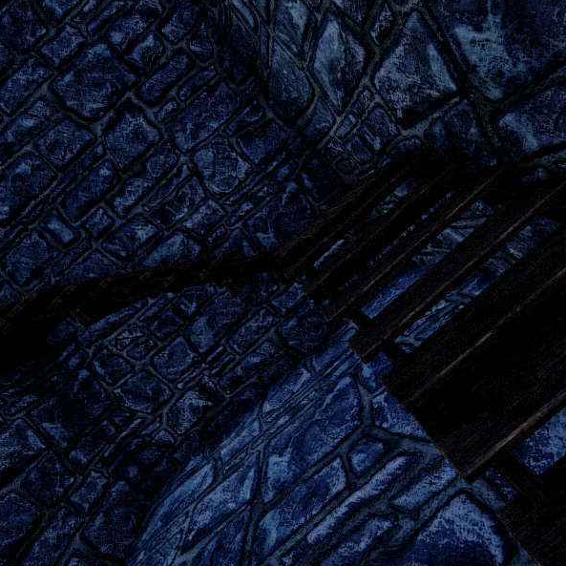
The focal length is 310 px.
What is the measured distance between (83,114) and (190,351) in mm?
4057

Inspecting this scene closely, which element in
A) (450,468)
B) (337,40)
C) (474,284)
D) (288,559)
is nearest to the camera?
(450,468)

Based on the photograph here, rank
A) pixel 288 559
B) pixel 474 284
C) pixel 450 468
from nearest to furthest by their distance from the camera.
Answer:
pixel 450 468 → pixel 288 559 → pixel 474 284

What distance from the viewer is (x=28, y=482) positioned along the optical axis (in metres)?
3.93

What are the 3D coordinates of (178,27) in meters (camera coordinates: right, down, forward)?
(-1.56, -3.82, 4.59)

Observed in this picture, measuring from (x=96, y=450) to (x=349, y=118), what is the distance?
6184 mm

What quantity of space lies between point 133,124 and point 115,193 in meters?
1.08

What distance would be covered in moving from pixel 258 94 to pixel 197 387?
4902 millimetres

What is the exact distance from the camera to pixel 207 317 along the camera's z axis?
5182 millimetres

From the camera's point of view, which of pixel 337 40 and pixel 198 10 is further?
pixel 198 10

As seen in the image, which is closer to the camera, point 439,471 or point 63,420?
point 439,471

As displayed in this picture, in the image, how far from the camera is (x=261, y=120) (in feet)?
15.9

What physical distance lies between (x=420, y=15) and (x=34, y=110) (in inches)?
213

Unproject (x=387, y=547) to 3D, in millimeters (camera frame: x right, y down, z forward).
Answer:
(677, 1707, 1961)

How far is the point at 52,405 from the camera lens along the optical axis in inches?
194

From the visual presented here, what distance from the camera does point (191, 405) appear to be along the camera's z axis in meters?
5.37

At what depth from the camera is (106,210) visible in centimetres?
486

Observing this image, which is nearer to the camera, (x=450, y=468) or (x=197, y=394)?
(x=450, y=468)

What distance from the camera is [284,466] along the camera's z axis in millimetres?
3368

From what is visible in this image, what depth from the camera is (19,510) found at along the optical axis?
3.66 meters

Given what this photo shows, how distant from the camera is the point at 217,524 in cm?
340

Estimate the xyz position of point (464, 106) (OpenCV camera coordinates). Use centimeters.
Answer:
(128, -124, 216)

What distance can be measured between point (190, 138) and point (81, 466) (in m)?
5.30
